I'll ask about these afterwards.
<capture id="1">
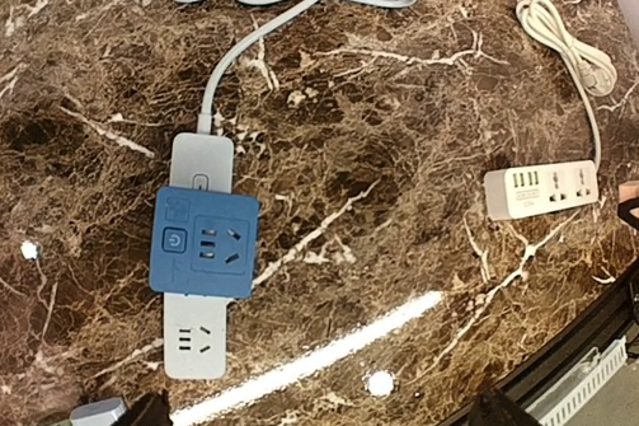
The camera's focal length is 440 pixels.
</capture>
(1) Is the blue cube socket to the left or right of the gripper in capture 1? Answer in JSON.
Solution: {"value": "left"}
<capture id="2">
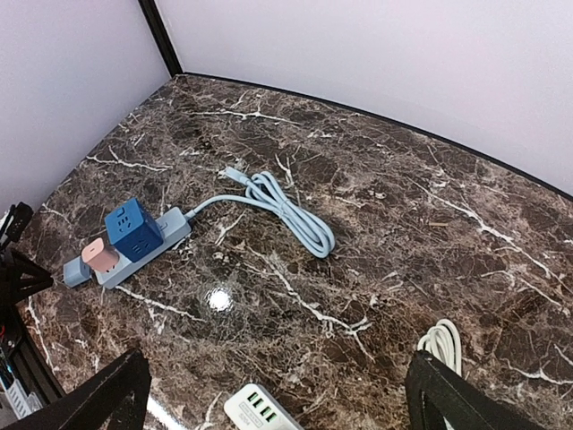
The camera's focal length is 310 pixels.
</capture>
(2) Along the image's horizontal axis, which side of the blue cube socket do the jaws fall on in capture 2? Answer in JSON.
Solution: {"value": "right"}
